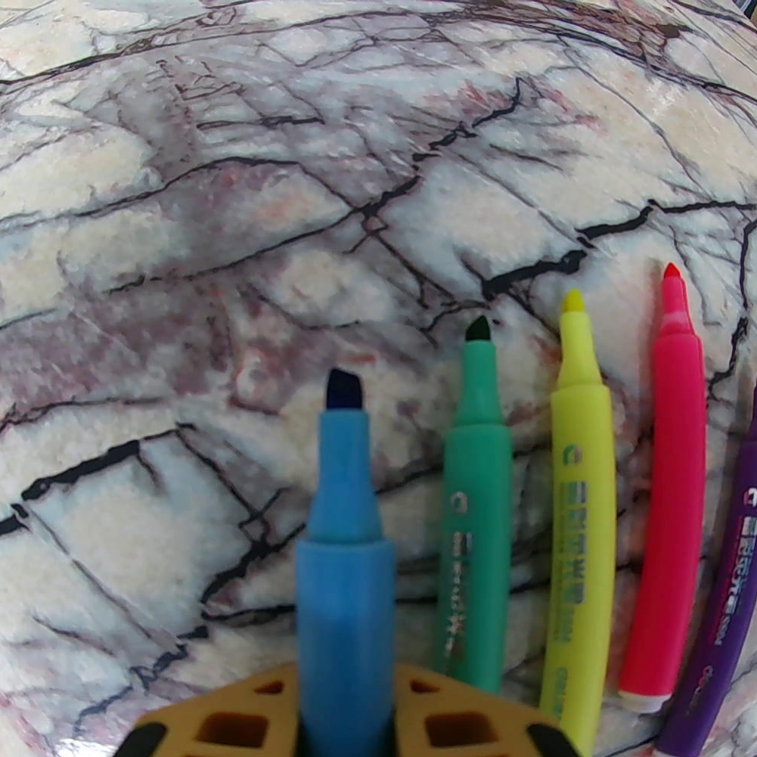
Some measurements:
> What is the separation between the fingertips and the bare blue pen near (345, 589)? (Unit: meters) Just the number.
0.034
